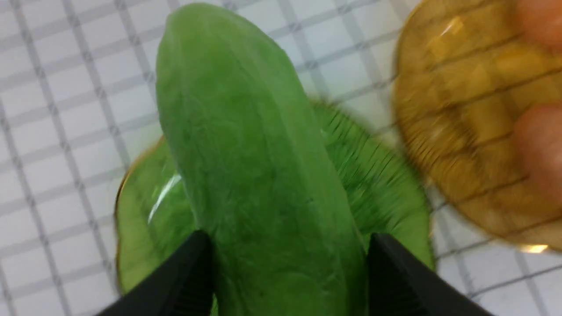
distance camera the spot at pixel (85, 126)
35.3 cm.
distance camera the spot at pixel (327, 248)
9.6 cm.
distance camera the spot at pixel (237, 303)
9.9 cm.
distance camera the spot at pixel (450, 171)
31.3 cm.
